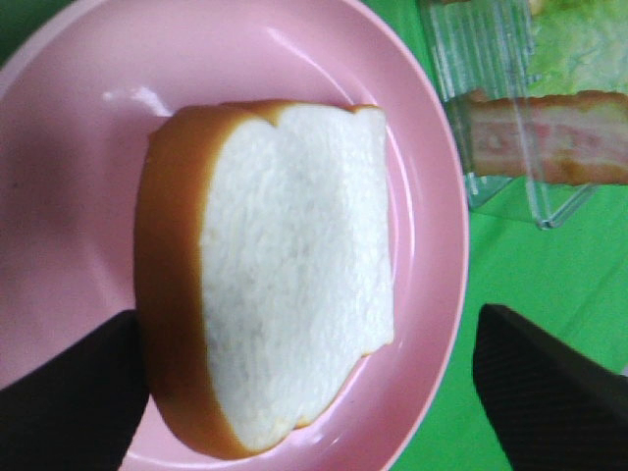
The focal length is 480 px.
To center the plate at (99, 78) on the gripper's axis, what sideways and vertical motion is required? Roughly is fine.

Left: 6 centimeters, then up: 6 centimeters.

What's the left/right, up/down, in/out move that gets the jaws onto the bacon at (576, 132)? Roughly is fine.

Right: 12 centimeters, then up: 3 centimeters, then forward: 12 centimeters.

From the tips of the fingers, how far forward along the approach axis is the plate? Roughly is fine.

5 centimeters.

